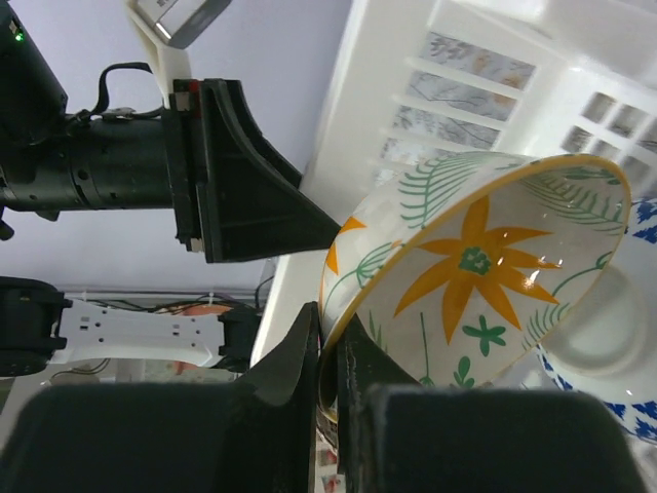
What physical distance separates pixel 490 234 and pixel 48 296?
0.479 m

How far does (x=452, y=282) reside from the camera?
0.183 meters

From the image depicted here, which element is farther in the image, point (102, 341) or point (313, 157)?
point (102, 341)

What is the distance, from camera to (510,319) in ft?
0.601

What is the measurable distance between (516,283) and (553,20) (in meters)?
0.107

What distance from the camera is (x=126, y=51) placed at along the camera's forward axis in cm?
57.3

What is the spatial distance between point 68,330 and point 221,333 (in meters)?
0.183

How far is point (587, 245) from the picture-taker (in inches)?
6.42

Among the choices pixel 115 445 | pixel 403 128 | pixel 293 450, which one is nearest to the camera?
pixel 115 445

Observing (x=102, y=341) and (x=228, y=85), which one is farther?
(x=102, y=341)

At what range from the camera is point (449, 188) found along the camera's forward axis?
0.112 metres

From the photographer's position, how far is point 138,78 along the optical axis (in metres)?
0.603

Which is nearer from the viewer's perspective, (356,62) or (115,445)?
(115,445)

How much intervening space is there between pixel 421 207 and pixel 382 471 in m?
0.089

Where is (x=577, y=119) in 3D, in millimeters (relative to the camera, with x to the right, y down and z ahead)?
(142, -76, 230)

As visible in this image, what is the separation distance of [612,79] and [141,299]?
2.983 feet

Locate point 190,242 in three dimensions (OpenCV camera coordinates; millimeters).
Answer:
(-86, -5, 244)

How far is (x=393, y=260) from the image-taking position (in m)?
0.106

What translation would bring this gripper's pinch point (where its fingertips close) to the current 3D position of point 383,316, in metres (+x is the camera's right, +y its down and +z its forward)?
(0.022, 0.009, 0.019)

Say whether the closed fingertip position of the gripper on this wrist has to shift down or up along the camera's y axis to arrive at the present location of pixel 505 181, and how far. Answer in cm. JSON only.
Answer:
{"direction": "up", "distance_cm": 3.7}

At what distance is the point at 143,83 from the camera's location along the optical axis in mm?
609

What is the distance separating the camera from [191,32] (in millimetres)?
226

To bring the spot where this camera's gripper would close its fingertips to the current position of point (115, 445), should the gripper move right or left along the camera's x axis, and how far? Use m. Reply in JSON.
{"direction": "left", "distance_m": 0.016}

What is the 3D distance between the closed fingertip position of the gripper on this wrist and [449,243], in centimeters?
6.1

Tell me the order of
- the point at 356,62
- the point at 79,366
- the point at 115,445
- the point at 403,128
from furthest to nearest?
the point at 79,366, the point at 403,128, the point at 356,62, the point at 115,445

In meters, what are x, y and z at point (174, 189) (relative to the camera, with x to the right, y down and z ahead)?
(-0.092, -0.036, 0.233)

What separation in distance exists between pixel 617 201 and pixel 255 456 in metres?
0.160
